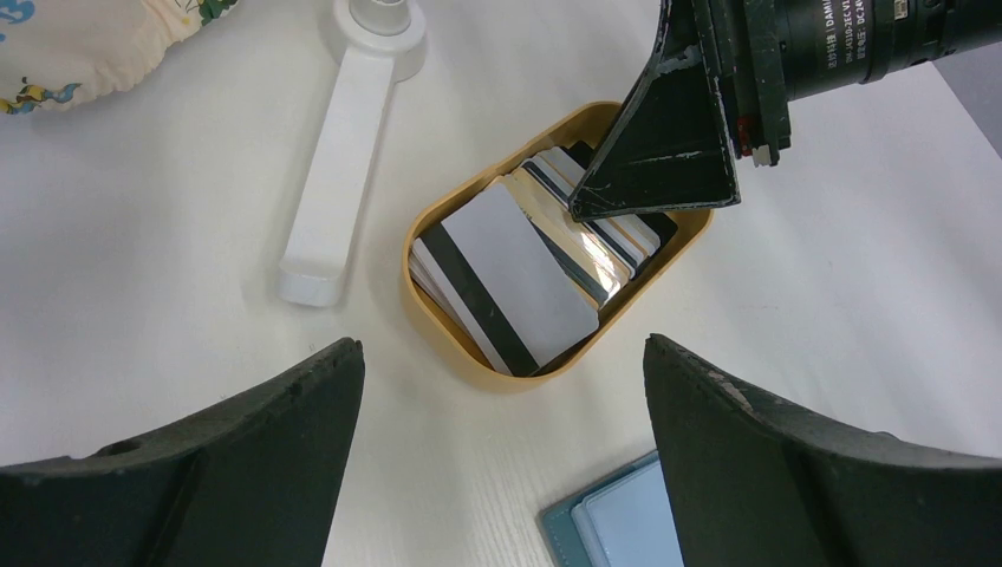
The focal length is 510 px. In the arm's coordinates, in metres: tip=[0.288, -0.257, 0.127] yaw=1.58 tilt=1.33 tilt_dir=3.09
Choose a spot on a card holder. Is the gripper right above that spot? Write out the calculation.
Card holder: pixel (586, 124)
Spot straight below the gripper: (442, 421)
Offset right in the picture: about 0.072 m
Offset up in the picture: about 0.170 m
Picture right, in the arm's axes = (cos(yaw), sin(yaw)) = (cos(1.58), sin(1.58)) = (-0.009, 1.000)
Picture up, in the arm's axes = (-sin(yaw), cos(yaw)) = (-1.000, -0.009)
Move = offset right * picture right + offset up * picture up = 0.072 * (-0.009, 1.000) + 0.170 * (-1.000, -0.009) = (-0.171, 0.070) m
New position = tip + move = (0.288, -0.257) + (-0.171, 0.070) = (0.117, -0.187) m
Distance to move = sqrt((-0.171)^2 + 0.070^2) = 0.185 m
Lined up (within 0.02 m)? 0.185 >= 0.02, so no
